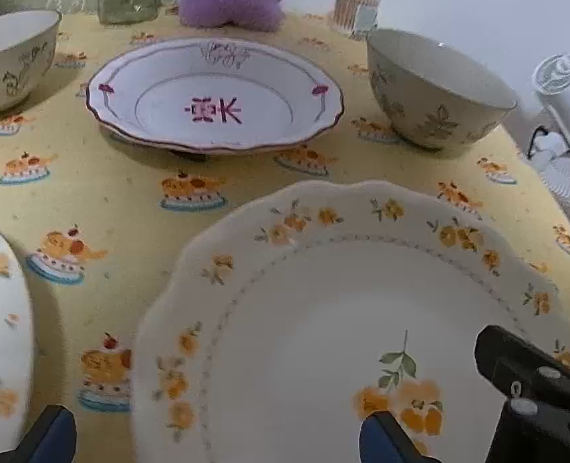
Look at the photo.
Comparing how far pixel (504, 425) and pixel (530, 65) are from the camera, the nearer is pixel (504, 425).
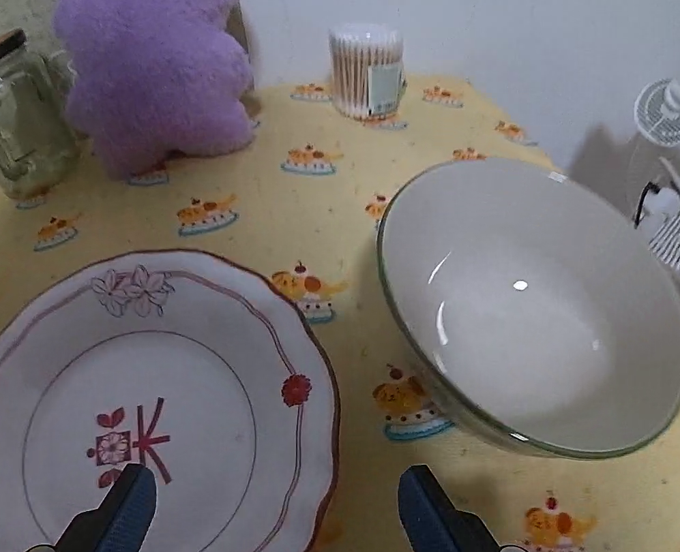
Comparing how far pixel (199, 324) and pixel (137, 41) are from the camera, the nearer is pixel (199, 324).
